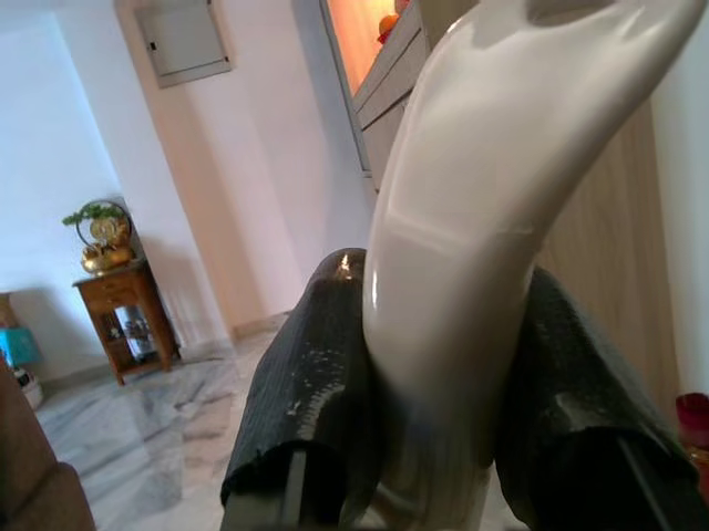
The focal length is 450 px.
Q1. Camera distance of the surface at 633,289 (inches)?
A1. 40.1

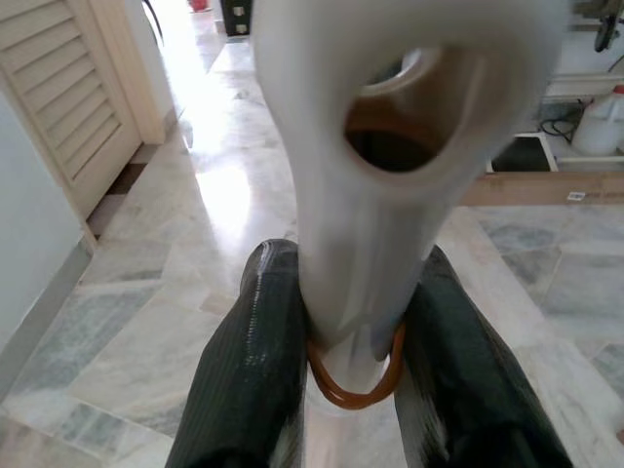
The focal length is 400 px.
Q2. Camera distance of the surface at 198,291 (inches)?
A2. 42.8

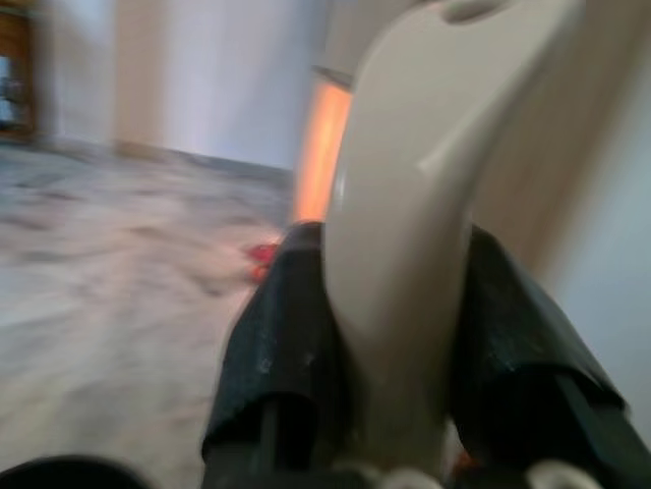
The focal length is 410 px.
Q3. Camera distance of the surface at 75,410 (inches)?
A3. 33.8

